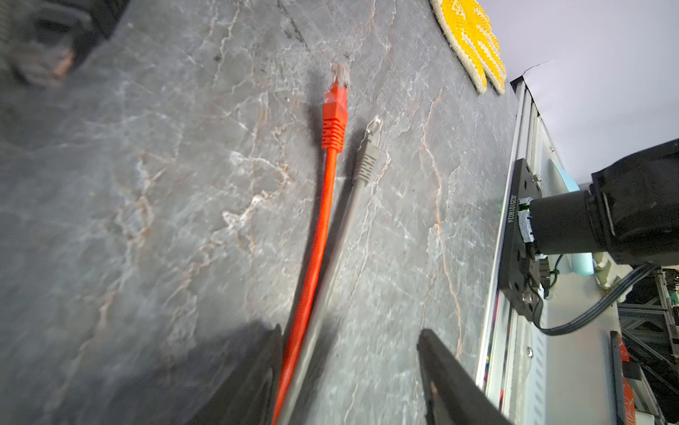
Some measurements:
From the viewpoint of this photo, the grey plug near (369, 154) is 14.4 centimeters away.
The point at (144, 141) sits 8.6 centimeters from the camera.
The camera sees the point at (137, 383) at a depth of 7.4 centimeters.
